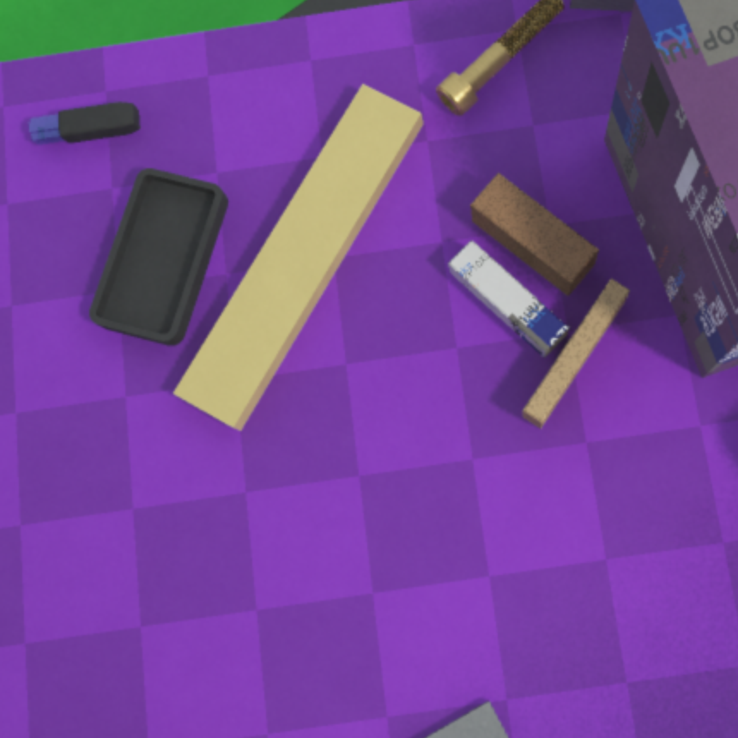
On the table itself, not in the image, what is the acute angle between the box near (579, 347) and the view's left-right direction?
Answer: 55°
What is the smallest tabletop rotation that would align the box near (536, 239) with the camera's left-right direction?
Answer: 41°
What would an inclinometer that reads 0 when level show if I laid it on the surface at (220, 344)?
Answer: 0°
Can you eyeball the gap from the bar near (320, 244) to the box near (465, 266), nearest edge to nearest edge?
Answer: 1.9 in
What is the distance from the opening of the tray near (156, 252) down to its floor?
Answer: 0.3 in
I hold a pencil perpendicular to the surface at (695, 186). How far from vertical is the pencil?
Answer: 90°
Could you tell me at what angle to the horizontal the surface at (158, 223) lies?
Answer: 0°
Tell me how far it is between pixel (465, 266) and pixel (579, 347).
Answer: 2.5 in
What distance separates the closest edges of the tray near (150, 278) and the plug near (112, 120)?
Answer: 1.0 in
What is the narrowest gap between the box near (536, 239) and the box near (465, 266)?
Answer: 0.4 in
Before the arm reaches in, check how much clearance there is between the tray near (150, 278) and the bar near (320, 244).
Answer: 0.6 in
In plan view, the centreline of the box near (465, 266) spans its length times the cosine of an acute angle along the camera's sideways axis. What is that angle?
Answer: 45°
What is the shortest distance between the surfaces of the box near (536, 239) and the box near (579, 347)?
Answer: 0.5 in
